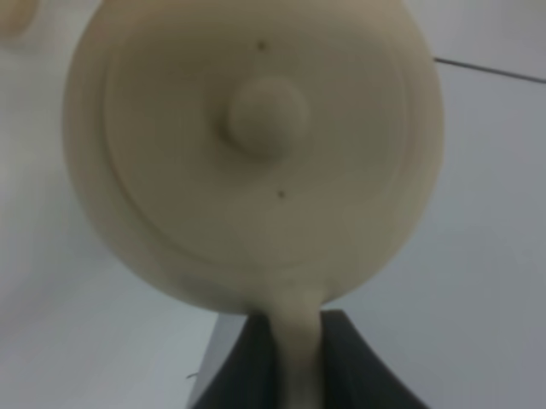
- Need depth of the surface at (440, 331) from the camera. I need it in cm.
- Estimated at 32.6cm.
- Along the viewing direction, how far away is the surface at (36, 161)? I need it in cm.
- 19.7cm, roughly.
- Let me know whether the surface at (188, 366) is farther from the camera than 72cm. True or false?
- False.
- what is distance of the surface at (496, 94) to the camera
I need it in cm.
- Depth: 28.3cm.
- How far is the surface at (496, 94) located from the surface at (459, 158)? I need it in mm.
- My estimate is 39mm.
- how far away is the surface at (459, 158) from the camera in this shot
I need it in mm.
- Roughly 289mm.
